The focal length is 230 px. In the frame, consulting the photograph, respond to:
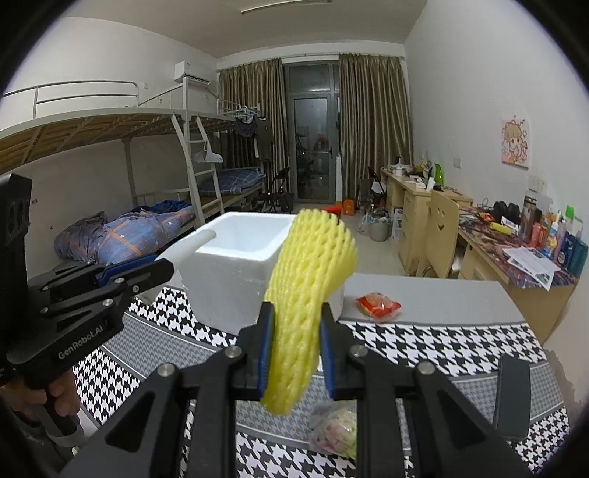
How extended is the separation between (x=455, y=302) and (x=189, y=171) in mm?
1926

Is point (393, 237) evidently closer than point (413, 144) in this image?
Yes

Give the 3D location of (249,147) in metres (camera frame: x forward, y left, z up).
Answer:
(3.606, 0.796, 1.809)

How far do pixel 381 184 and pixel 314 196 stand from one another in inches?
53.47

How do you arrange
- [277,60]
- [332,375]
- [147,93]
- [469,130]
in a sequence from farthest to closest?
[277,60], [147,93], [469,130], [332,375]

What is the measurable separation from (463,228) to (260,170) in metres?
3.320

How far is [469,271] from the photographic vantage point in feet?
2.403

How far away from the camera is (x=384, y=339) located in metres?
0.334

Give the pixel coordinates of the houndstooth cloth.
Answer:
[423, 342]

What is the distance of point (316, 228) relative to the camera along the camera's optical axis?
0.134 meters

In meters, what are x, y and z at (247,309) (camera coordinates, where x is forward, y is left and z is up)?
(0.314, 0.069, -0.085)

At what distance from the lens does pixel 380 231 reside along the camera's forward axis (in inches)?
94.83

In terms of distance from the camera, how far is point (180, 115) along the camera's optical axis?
1548 mm

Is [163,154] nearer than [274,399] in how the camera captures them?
No

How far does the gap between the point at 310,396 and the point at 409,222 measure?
1.819 m

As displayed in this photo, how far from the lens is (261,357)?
77mm

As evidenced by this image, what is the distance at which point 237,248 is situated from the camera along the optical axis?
464 millimetres

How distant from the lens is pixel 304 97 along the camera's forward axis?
127.70 inches

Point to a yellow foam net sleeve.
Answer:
(307, 279)

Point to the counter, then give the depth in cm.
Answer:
(441, 298), 41.0 cm
